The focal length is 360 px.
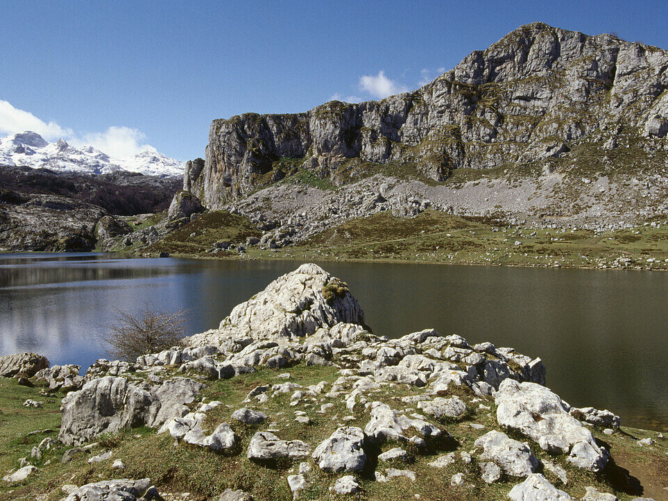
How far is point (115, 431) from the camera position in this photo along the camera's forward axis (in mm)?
16058

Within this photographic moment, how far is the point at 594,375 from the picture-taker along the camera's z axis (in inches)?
1294

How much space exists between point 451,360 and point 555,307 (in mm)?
45780

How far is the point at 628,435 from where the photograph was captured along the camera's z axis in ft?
60.6

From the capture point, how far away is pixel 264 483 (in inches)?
461

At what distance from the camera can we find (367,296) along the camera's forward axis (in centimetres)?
6889

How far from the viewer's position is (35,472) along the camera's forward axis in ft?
43.8

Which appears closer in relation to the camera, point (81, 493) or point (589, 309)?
point (81, 493)

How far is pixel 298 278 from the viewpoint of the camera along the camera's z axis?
4035 cm

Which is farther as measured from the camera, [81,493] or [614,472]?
[614,472]

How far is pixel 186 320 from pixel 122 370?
30.3 m

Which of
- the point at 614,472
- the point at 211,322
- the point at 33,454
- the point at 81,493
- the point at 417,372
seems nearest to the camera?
the point at 81,493

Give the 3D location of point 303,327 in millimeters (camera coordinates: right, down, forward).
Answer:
(-2889, 7314, 34251)

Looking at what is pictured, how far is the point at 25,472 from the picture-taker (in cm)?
1324

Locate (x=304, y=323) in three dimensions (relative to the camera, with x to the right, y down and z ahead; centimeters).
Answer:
(-277, 702, 3444)

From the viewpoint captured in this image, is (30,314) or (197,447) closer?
(197,447)

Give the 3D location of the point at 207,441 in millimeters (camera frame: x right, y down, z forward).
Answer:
(-4601, 6990, 13188)

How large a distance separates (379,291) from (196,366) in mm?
55132

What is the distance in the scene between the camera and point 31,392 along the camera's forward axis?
83.3 ft

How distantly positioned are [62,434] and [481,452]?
58.6ft

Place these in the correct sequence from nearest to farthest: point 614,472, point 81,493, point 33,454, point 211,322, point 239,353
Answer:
point 81,493, point 614,472, point 33,454, point 239,353, point 211,322

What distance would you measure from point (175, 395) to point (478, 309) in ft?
164

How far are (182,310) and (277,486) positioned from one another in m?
53.9
